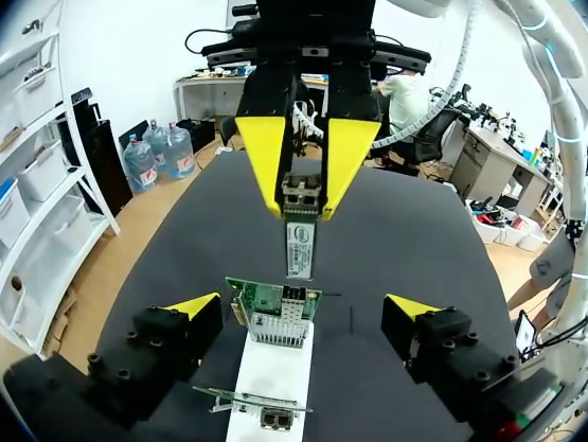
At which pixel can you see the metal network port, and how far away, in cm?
(292, 300), 14.1 cm

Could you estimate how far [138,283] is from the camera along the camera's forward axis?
275 millimetres

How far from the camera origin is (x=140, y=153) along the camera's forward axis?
1.417 metres

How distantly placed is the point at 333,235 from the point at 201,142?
2.294 metres

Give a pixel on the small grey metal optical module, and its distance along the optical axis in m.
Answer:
(300, 248), 0.126 m

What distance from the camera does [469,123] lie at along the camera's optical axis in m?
1.342

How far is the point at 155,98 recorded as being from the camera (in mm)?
1791

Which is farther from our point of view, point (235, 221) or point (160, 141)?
point (160, 141)

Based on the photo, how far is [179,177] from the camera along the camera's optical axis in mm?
1762

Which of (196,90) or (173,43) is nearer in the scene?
(173,43)

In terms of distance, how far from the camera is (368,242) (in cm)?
37.3

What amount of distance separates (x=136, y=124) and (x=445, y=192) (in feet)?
8.168

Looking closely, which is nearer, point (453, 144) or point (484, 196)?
point (484, 196)

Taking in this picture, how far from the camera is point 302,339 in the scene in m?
0.199

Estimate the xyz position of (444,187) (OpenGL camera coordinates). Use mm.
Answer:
(434, 96, -534)

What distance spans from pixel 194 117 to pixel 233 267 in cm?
299.8

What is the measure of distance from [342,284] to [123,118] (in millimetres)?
2308

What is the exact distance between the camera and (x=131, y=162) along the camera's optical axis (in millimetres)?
1417

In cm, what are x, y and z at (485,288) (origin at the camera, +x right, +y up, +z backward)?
(36.3, -13.3, -29.2)
